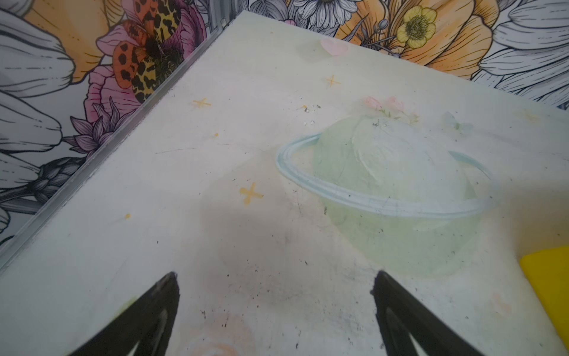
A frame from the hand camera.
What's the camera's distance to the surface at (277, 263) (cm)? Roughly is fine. approximately 18 cm
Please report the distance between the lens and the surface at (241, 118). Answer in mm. approximately 257 mm
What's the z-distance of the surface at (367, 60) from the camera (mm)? approximately 356 mm
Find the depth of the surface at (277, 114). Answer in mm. approximately 266 mm
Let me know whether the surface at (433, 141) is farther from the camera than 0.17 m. yes
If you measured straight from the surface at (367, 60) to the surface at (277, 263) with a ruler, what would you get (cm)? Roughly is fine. approximately 36 cm
